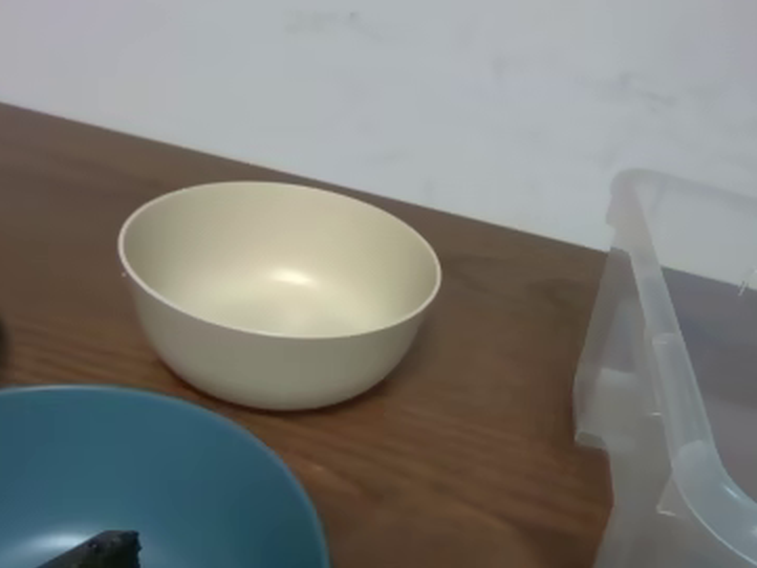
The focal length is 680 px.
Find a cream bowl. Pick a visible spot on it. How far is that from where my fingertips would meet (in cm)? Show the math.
Where the fingertips would meet: at (450, 563), depth: about 9.5 cm
Cream bowl: at (286, 279), depth: about 44.7 cm
Ahead = object depth - fingertip depth = 44.7 - 9.5 = 35.2 cm
Right of the fingertips: about -11.1 cm
Down from the fingertips: about -6.2 cm
Distance = sqrt(ahead^2 + right^2 + down^2) = sqrt(35.2^2 + (-11.1)^2 + (-6.2)^2) = 37.4 cm
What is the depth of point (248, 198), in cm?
42.7
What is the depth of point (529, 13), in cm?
53.6
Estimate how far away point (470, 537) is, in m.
0.314
